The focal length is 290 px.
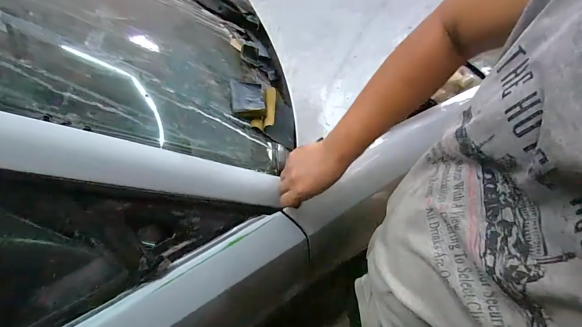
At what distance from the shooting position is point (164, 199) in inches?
15.87

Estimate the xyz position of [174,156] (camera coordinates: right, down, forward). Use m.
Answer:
(-0.162, -0.010, 0.402)

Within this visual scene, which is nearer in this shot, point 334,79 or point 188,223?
point 188,223

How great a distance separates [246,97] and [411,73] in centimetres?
33.2

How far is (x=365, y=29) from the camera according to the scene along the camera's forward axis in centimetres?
62.2

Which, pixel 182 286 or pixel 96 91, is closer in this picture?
pixel 96 91

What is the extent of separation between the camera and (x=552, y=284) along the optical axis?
18.2 cm

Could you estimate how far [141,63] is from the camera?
0.486 m

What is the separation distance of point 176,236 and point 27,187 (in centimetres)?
19.5

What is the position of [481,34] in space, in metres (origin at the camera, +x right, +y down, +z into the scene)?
(0.243, -0.165, 0.371)

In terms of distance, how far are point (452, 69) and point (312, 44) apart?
32.9 cm

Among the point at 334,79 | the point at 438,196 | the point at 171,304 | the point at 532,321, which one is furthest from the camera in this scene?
the point at 334,79

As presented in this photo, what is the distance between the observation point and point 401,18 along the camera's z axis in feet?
1.984

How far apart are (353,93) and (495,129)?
0.380 meters

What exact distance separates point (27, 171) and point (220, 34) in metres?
0.649

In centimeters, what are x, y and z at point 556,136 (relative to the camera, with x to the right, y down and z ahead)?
(17.0, -1.8, 18.6)

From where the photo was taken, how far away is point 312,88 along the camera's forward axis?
627 millimetres

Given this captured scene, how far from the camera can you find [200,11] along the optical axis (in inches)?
34.38

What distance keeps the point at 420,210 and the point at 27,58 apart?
0.501 m

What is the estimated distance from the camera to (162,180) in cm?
39.2

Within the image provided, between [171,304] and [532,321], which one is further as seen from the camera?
[171,304]

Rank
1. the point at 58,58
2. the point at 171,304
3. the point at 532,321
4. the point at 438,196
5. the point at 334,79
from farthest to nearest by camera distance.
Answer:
the point at 334,79, the point at 171,304, the point at 58,58, the point at 438,196, the point at 532,321

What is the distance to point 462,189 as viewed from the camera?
29.1 cm
